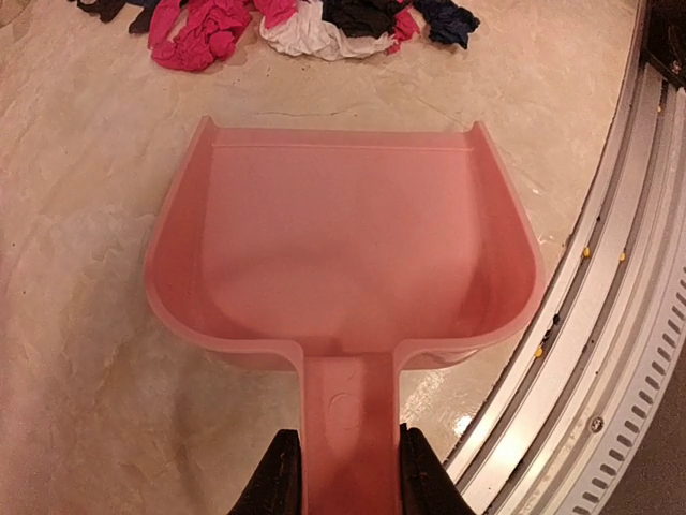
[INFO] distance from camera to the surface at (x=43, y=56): 22.3 cm.
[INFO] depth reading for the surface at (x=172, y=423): 18.5 cm.
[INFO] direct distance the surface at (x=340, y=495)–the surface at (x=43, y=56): 37.9 cm.
